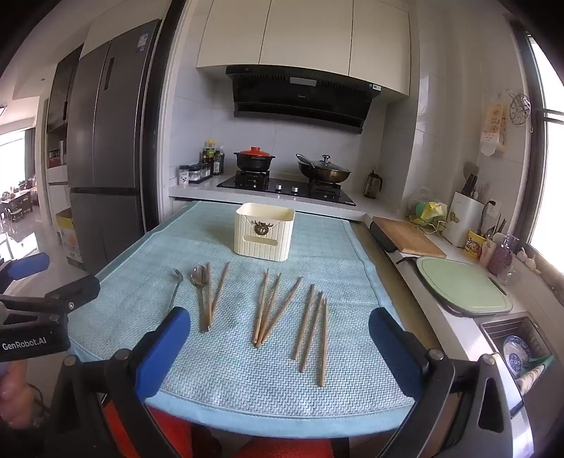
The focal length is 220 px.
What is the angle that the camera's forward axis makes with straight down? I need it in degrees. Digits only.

68

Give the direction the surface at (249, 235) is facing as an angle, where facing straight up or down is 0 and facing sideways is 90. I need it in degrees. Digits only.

88

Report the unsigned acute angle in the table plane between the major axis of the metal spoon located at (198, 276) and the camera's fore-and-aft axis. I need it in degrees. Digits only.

18

